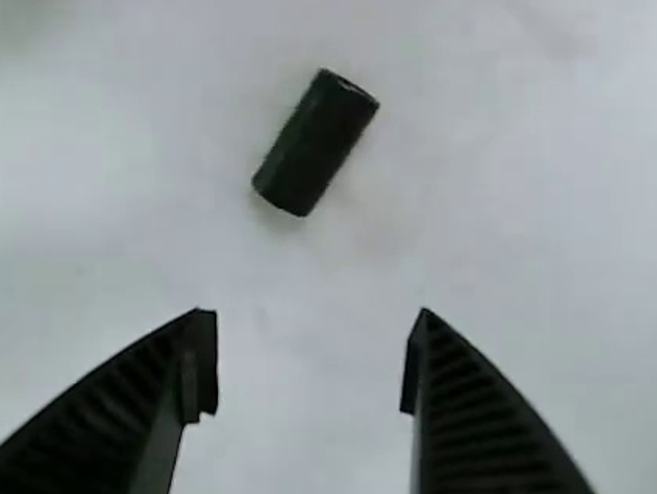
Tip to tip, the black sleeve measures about 3.6 cm.
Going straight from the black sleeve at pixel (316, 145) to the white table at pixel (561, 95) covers 6.4 cm.
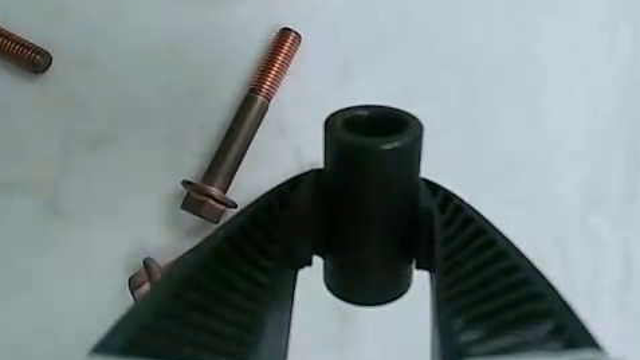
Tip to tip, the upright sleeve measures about 4.4 cm.
